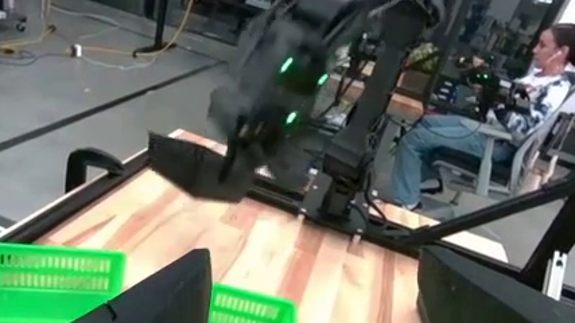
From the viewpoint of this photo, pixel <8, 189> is 2.04 m away.
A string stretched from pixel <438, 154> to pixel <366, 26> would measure 2.15 m.
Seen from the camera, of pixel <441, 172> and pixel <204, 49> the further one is pixel <204, 49>.
